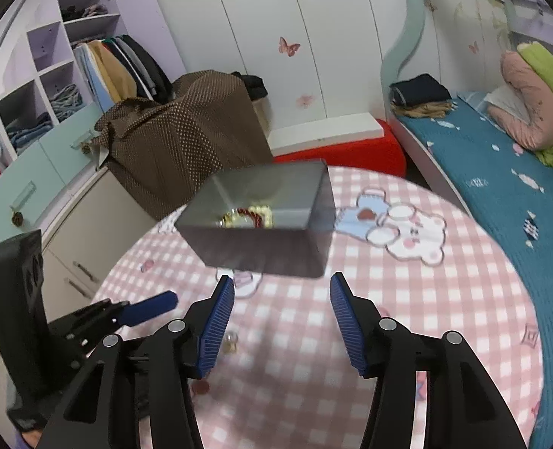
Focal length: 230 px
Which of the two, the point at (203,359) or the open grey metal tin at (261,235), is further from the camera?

the open grey metal tin at (261,235)

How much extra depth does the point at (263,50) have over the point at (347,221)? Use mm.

820 millimetres

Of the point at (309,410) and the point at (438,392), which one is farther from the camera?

the point at (309,410)

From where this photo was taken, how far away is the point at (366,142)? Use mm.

1070 millimetres

